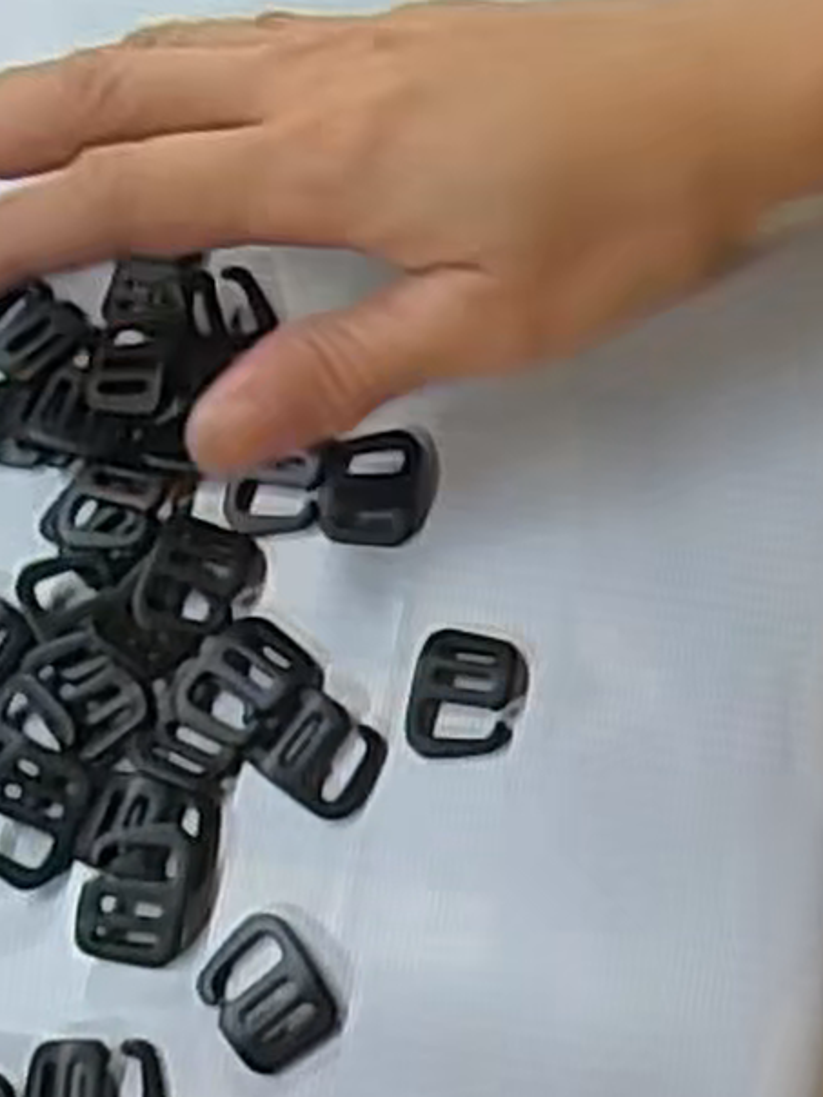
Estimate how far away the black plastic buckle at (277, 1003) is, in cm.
24.2
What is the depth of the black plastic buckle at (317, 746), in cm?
25.5
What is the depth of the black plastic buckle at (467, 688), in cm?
25.8
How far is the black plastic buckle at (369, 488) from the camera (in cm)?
27.3
